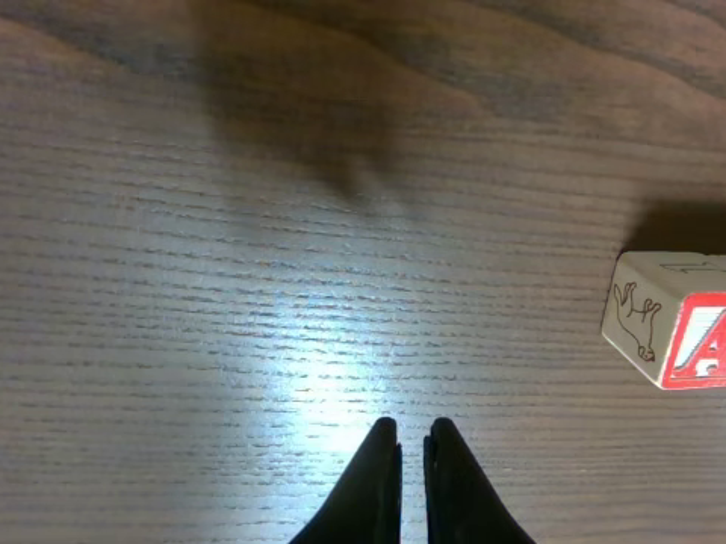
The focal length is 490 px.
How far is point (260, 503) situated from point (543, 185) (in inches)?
5.29

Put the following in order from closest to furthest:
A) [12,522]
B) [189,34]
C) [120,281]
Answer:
[189,34] < [120,281] < [12,522]

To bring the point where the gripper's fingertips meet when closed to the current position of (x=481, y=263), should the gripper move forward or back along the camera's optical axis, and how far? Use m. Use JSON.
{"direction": "forward", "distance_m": 0.044}

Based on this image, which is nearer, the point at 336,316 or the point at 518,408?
the point at 336,316

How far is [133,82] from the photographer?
0.369 feet

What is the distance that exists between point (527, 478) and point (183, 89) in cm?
16.5

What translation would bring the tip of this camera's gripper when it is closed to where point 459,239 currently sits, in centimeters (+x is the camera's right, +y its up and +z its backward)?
(1.9, 4.3, -4.0)

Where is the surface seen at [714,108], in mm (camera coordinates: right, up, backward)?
(98, 46, -127)

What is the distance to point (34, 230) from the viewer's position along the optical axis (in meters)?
0.12

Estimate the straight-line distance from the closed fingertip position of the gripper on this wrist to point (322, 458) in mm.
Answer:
73

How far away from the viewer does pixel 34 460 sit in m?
0.15

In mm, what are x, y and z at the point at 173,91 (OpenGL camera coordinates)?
(-42, 41, -114)

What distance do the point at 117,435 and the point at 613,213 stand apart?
0.517 ft

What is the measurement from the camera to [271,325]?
0.457ft

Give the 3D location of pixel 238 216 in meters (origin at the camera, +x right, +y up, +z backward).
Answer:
(-0.031, 0.014, -0.127)

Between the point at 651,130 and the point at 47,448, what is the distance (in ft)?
0.63

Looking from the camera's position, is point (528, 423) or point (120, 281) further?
point (528, 423)

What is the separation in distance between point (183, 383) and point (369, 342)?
5.4 centimetres

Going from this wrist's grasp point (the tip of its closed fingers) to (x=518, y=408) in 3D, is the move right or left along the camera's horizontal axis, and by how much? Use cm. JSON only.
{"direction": "right", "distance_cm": 4.4}

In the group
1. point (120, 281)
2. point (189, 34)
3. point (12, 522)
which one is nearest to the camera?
point (189, 34)

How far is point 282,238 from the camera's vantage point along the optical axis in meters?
0.13

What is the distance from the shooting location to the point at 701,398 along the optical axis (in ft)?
0.55

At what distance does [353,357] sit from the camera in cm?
14.6

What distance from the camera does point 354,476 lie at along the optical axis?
72mm

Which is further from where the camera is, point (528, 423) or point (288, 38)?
point (528, 423)

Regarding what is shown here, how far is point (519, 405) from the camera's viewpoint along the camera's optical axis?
161 millimetres
